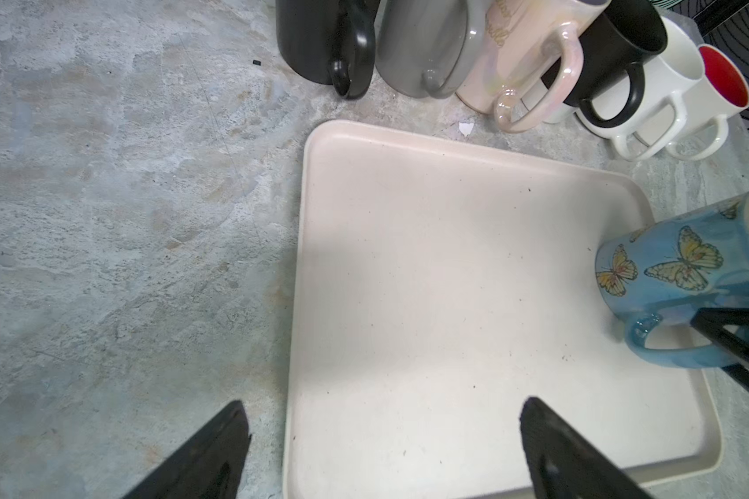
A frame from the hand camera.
<question>How far is the beige tray at 455,316 beyond where the jaws currently end, along the gripper axis? I need it in mm. Leave out the unit.</question>
<answer>124</answer>
<question>What left/right and up/down correction puts the grey mug at 437,2 dead ahead of the jaws? I need it in mm.</question>
<answer>right by 39; up by 135</answer>
<question>In the approach direction, what's the distance between the fingertips and the blue butterfly mug at 728,255? I need it in mm. Leave out the unit.</question>
<answer>114</answer>
<question>Which way must you shift to be aligned with the beige tray at 455,316: left or right?</question>
<answer>right</answer>
<question>remaining gripper advance to the grey mug at 437,2? I need it in mm. Leave out the unit.</question>
<answer>201</answer>
<question>Is the blue butterfly mug at 728,255 to your left, gripper-wise?</question>
<answer>no</answer>
